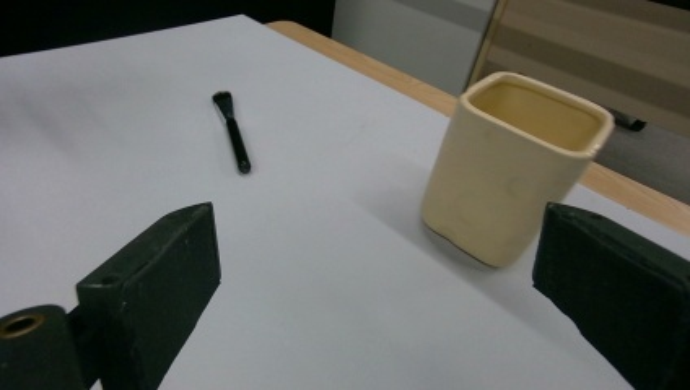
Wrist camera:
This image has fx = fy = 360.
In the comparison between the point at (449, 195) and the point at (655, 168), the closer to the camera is the point at (449, 195).
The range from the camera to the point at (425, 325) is 22.1 cm.
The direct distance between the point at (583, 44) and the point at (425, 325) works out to 131.5 cm.
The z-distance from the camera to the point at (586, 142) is 22.8 cm.
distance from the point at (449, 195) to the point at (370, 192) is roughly 8.0 cm
